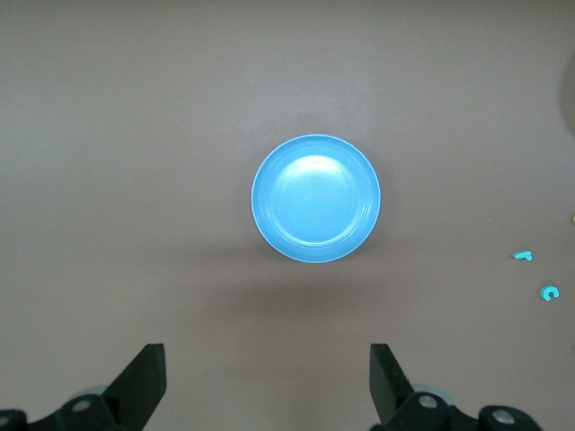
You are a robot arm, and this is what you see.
How much distance separates the camera from point (25, 63), in centimetres? 53.7 centimeters
Is point (311, 47) at less than 20 centimeters from the camera? No
Distance, point (285, 52) to point (313, 298), in centimetres? 39.0 centimeters
Camera-to-point (502, 55) range, in centimetres? 51.9 centimeters
Compute the depth of point (358, 77) in camera coordinates. In centimetres, please. 52.8 centimeters
Tell me the distance from the viewpoint to point (190, 125). In centimetres, please. 54.3 centimeters
